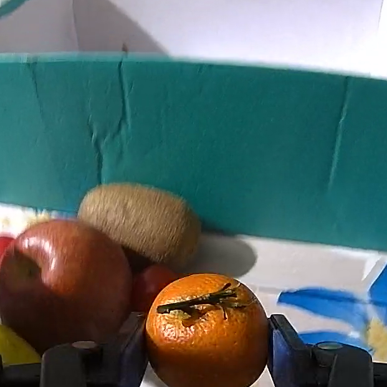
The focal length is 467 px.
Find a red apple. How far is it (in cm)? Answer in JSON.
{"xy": [62, 287], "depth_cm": 18.7}
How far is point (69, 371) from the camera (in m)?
0.082
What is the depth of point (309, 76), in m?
0.196
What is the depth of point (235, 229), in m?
0.268
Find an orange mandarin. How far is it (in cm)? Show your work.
Pixel: (207, 335)
Endpoints: (146, 337), (268, 337)
Size in pixels = 268 - 146 = 122 px
True size ≈ 3.2 cm
Depth = focal length * true size / size in pixels = 467 * 3.2 / 122 = 12.2 cm
